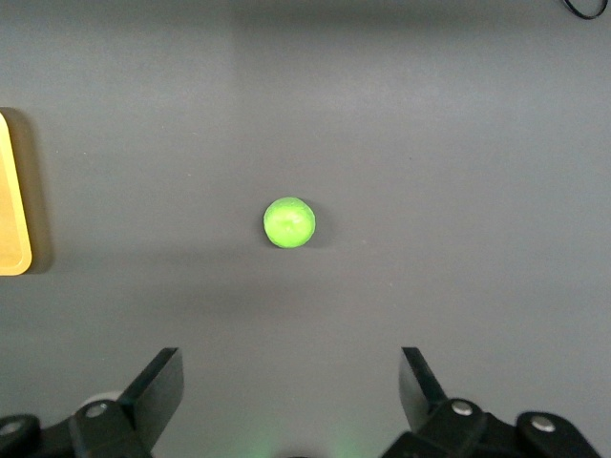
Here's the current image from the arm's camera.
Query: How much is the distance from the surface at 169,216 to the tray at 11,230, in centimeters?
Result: 24.2 centimeters
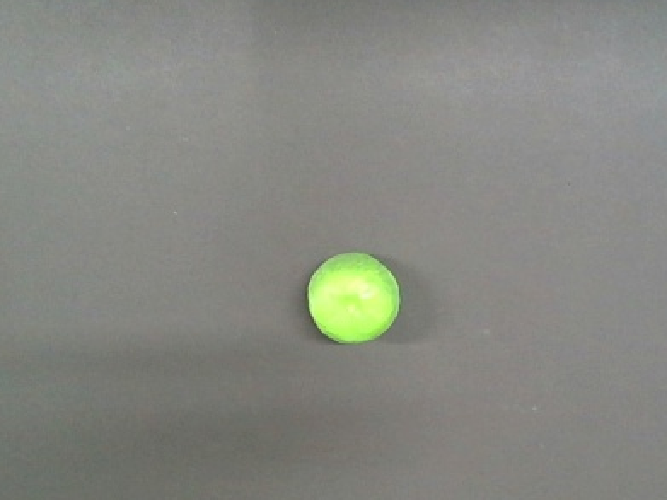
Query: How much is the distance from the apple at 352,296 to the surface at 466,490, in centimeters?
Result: 23.1 centimeters
